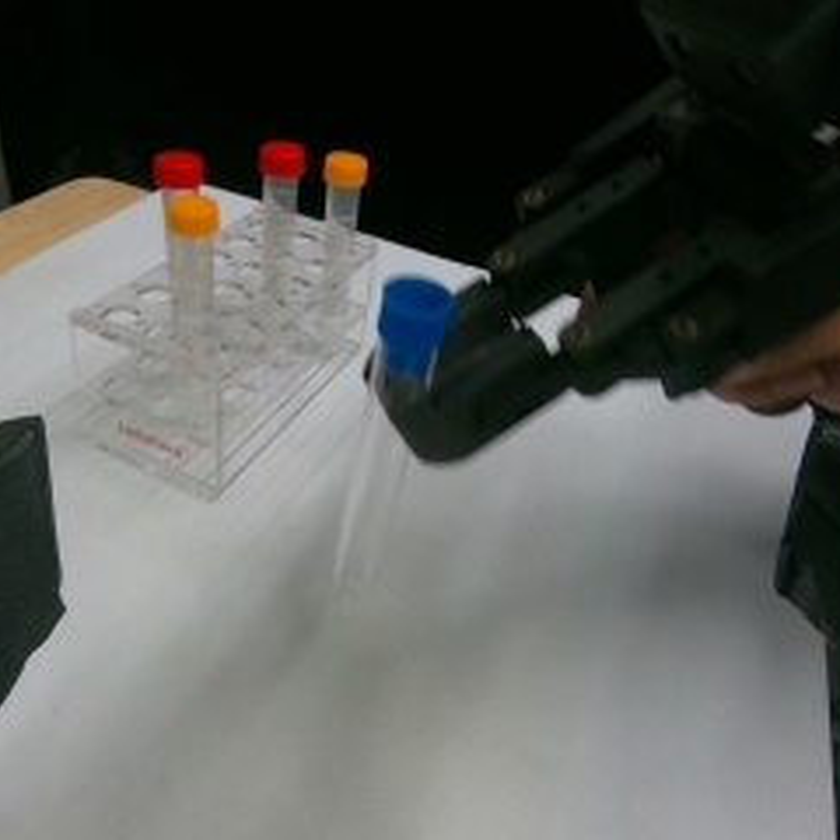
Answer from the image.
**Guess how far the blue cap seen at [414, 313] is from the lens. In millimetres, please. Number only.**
169

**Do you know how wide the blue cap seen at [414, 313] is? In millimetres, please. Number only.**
16

